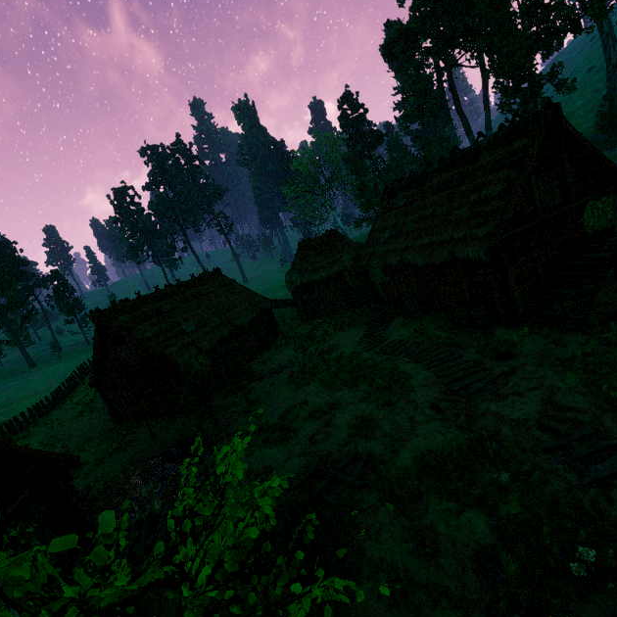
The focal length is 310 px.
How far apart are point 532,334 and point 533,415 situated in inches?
205

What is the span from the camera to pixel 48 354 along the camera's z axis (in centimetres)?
6531

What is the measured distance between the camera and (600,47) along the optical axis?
241 feet

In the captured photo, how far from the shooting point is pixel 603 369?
8.38m

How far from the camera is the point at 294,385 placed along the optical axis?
1674cm

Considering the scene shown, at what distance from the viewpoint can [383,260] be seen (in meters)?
20.4

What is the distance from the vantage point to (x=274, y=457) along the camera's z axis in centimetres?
1102

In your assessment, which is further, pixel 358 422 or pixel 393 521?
pixel 358 422

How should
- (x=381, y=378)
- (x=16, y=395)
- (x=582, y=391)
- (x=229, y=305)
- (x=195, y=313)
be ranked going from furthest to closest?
1. (x=16, y=395)
2. (x=229, y=305)
3. (x=195, y=313)
4. (x=381, y=378)
5. (x=582, y=391)

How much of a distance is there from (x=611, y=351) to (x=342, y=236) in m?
20.1

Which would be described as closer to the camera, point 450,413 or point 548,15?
point 450,413

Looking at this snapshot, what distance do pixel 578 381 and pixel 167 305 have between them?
22.6 metres

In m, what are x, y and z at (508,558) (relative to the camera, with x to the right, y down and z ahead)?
(3.16, 3.93, 4.94)

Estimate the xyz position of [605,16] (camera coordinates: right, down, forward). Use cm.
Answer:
(2763, -2720, 2905)

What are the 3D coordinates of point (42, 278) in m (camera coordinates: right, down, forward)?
(-54.57, -6.24, 64.41)

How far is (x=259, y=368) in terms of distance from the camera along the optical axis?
22681 millimetres

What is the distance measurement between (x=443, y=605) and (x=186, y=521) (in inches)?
179

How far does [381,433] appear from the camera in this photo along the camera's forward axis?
9.80 meters

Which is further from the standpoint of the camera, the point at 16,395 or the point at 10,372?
the point at 10,372

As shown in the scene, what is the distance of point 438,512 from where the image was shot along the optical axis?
651 cm

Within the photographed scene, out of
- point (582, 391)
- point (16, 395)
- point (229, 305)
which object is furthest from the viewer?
point (16, 395)

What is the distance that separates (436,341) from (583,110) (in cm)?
7527

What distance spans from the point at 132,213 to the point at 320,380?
221ft
